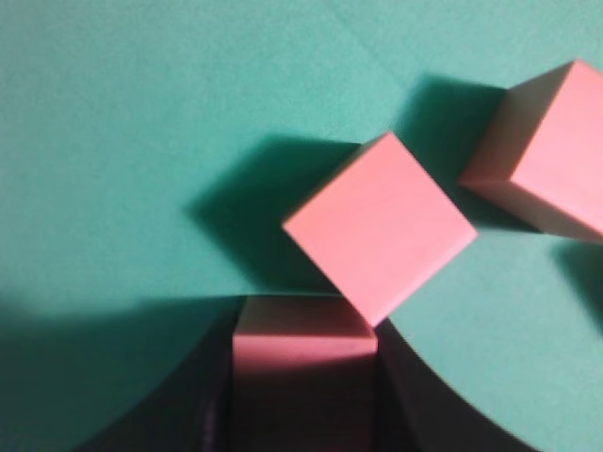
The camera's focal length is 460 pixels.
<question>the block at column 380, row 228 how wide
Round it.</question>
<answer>3 centimeters wide.</answer>
